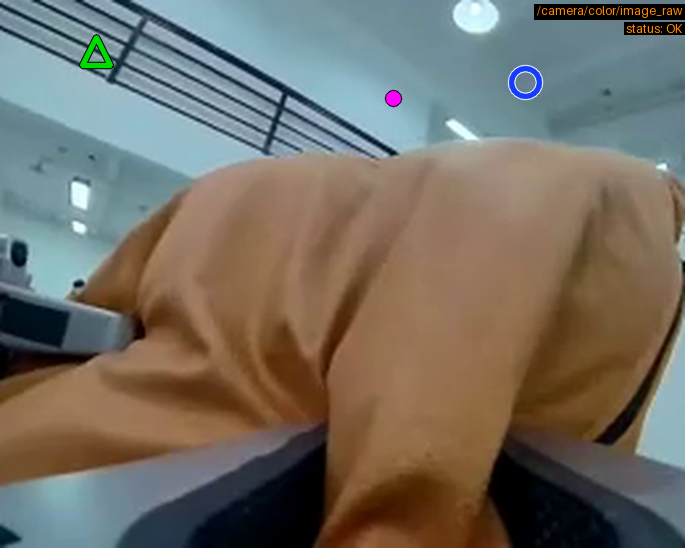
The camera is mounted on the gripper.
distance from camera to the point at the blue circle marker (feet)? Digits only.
19.3

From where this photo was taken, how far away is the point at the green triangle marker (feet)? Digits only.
9.3

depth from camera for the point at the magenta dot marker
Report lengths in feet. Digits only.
16.0

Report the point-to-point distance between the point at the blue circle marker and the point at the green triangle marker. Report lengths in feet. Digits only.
20.6

